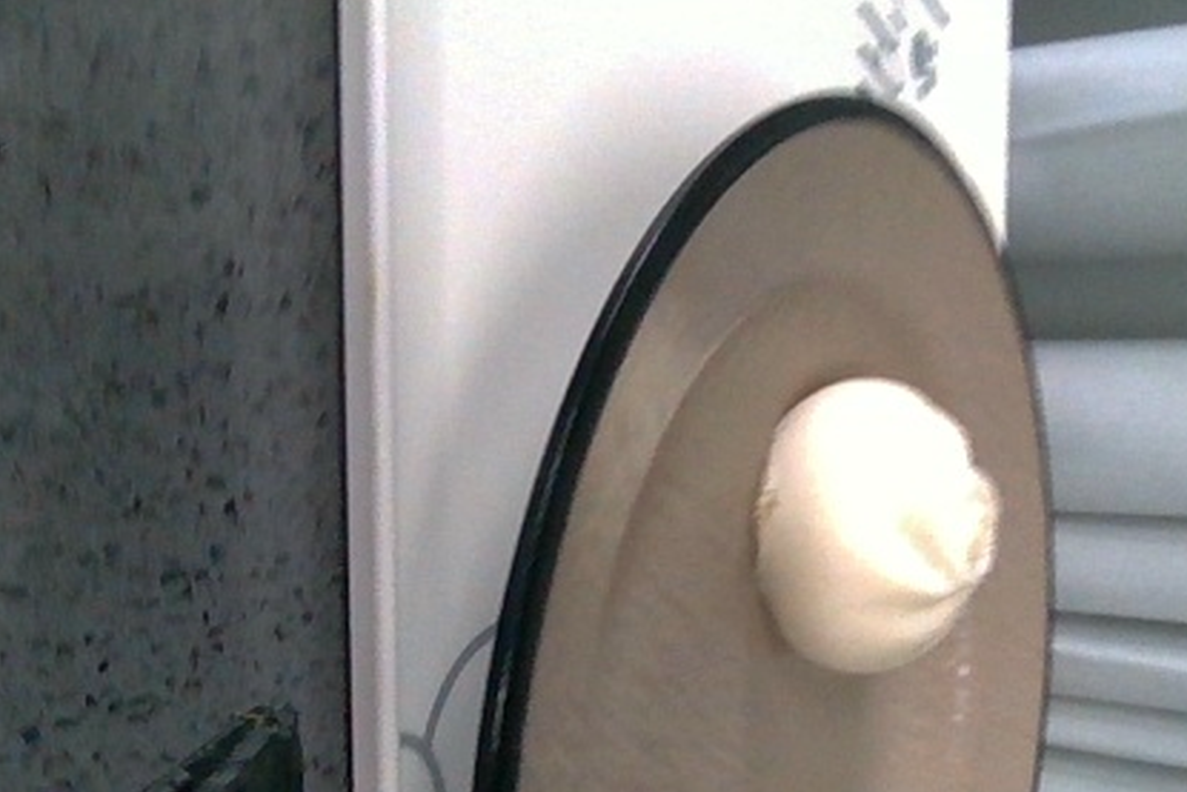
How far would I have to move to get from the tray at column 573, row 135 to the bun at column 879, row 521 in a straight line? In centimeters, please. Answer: 9.2 cm
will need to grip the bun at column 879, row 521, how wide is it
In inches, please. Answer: 1.9 in
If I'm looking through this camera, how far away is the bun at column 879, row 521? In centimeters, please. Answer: 21.1 cm
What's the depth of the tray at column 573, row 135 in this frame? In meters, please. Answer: 0.214 m
